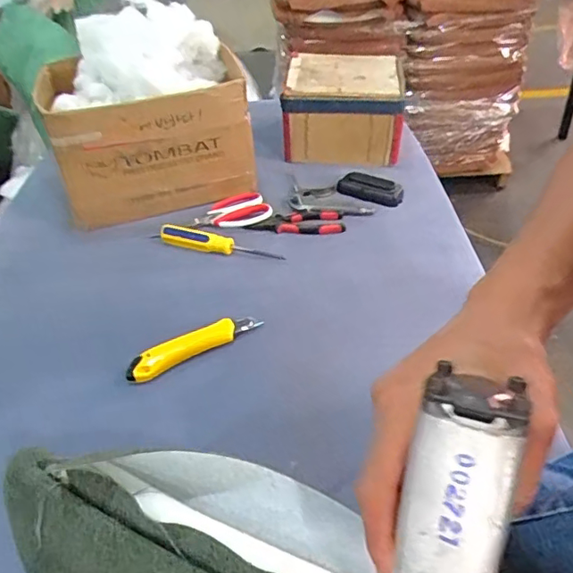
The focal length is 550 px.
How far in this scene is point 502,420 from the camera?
20.8cm

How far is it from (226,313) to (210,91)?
35.0cm

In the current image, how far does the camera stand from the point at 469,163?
222.8 cm

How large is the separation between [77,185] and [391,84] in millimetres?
577

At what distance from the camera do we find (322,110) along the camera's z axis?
3.232 ft

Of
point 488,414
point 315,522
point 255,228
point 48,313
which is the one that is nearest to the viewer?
point 488,414

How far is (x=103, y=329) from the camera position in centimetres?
68.1

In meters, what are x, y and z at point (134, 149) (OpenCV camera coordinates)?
(-0.233, -0.209, 0.847)

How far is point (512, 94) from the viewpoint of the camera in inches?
82.11

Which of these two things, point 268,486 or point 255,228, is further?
point 255,228

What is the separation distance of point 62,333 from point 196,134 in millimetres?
377

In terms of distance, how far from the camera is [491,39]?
75.75 inches

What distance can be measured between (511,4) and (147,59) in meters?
1.524

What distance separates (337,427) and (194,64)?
2.195ft

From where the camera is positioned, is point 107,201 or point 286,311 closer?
point 286,311

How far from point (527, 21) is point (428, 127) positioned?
1.524ft

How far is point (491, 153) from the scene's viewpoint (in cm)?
220.5

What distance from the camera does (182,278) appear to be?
778 millimetres

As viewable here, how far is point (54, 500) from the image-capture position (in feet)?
1.050

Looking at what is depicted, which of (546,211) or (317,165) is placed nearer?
(546,211)

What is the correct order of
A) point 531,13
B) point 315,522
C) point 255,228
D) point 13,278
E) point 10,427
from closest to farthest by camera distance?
1. point 315,522
2. point 10,427
3. point 13,278
4. point 255,228
5. point 531,13

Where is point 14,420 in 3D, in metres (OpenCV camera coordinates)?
(-0.289, 0.143, 0.589)

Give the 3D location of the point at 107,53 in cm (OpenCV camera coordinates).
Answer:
(-28.8, -37.5, 89.1)
